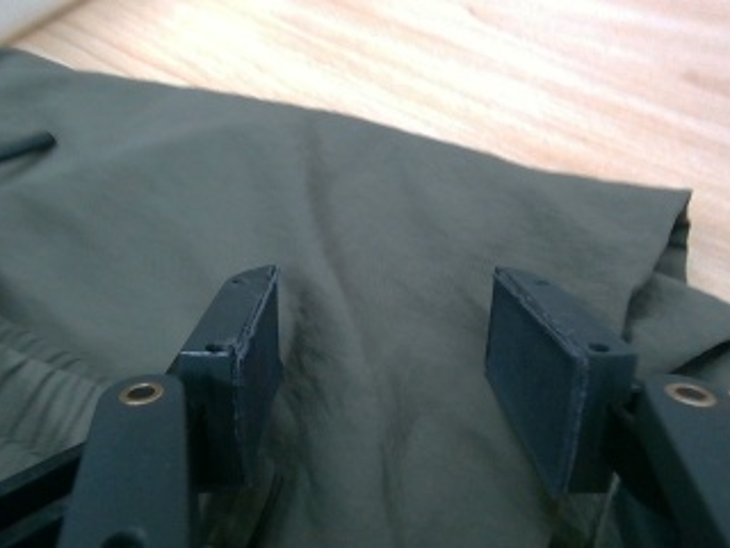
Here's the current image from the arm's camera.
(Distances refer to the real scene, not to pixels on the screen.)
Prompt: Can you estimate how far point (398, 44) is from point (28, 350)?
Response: 0.180 metres

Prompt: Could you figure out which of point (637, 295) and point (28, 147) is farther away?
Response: Point (28, 147)

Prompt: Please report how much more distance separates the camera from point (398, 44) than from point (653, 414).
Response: 0.149 metres

